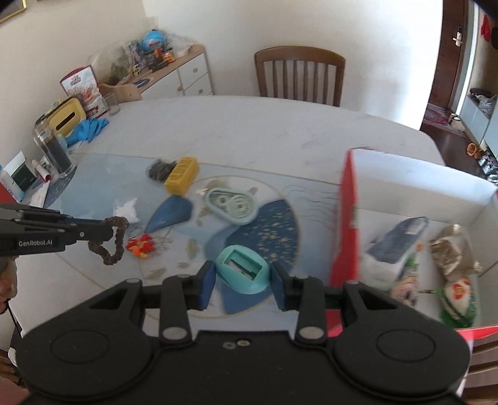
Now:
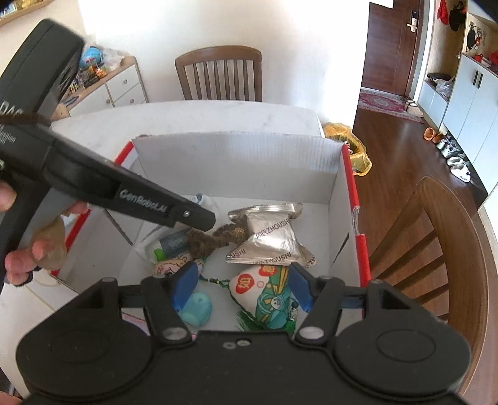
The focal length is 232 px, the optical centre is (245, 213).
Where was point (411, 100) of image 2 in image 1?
[454, 113]
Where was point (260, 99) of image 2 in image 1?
[338, 104]
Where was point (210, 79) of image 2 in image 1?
[289, 78]
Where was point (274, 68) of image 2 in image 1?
[352, 75]
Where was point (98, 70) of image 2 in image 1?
[166, 55]
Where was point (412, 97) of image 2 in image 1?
[455, 110]
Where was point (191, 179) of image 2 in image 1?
[388, 196]
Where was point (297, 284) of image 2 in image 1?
on the gripper
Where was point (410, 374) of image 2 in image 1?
on the gripper
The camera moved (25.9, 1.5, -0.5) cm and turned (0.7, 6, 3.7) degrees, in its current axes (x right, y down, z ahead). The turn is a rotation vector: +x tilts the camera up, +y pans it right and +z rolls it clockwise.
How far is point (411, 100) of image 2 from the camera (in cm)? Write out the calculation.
In image 1: (454, 113)
Lens distortion: too large to triangulate
Depth by eye ~ 198.5 cm
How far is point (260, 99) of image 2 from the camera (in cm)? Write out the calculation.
In image 1: (338, 104)
Lens distortion: too large to triangulate
Depth by eye ~ 110.9 cm
